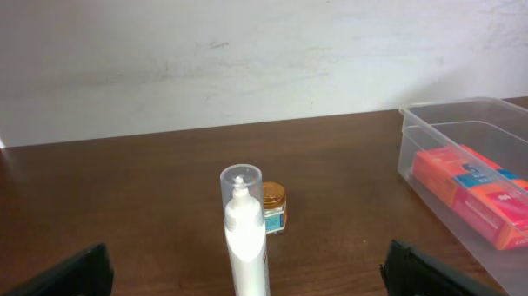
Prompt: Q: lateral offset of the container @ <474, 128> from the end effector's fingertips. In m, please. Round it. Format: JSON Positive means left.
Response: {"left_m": -0.32}

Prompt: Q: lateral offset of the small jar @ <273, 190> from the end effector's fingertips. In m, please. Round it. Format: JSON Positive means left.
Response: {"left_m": -0.03}

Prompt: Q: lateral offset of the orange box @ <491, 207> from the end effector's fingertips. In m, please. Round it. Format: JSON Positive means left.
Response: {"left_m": -0.22}

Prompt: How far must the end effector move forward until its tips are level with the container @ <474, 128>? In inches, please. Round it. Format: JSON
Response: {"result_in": 12}

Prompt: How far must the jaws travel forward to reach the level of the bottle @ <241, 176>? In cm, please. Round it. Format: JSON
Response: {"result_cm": 10}

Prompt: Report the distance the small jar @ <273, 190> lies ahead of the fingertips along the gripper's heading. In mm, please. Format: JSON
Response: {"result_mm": 198}

